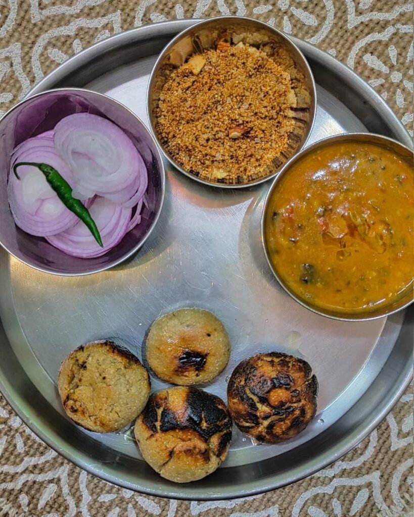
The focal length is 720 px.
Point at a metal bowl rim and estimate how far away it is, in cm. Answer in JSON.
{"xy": [245, 20], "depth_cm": 44.5}
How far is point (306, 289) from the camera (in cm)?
45.0
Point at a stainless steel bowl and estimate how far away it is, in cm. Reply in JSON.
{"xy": [209, 41], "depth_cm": 45.8}
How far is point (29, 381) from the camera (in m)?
0.478
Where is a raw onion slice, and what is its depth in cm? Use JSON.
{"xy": [38, 191], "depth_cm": 44.6}
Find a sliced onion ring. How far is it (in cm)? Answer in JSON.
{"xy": [101, 158], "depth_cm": 44.6}
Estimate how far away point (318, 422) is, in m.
0.487
